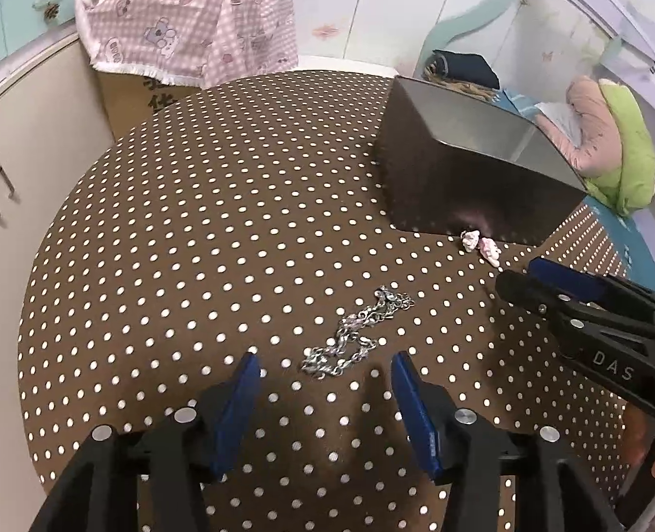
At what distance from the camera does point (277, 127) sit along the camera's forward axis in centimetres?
23.6

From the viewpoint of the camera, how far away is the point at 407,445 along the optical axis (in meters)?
0.117

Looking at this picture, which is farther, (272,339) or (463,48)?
(463,48)

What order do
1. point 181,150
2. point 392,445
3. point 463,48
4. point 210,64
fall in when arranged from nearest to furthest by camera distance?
point 392,445 → point 181,150 → point 210,64 → point 463,48

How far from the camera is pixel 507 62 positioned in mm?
1161

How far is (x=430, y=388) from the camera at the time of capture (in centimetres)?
8.6

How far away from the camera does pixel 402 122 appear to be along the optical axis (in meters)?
0.171

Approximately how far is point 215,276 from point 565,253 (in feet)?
0.945

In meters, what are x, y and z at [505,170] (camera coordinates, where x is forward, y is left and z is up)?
(0.144, -0.101, 0.056)

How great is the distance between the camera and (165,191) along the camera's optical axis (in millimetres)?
179

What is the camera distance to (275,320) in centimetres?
14.3

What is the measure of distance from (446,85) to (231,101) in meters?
1.266

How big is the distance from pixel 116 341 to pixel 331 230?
0.136m

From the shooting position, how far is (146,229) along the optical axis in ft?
0.525

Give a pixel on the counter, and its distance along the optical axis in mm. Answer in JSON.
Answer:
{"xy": [180, 259], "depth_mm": 153}

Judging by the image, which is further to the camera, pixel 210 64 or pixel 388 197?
pixel 210 64

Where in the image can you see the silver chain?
[357, 336]

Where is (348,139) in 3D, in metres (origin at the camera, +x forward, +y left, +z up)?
(0.239, -0.018, 0.107)

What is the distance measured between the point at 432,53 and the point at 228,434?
1656mm
